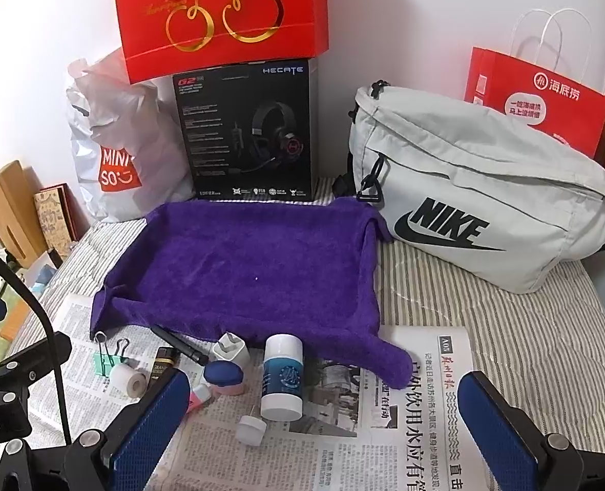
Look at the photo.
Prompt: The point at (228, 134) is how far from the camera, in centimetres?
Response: 46.2 centimetres.

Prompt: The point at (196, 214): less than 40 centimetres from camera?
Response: No.

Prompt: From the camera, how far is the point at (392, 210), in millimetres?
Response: 392 millimetres.

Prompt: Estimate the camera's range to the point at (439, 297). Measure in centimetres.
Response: 34.7 centimetres.

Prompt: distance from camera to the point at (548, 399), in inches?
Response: 8.8 inches.

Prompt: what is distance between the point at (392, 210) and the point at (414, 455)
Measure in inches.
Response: 11.3 inches.

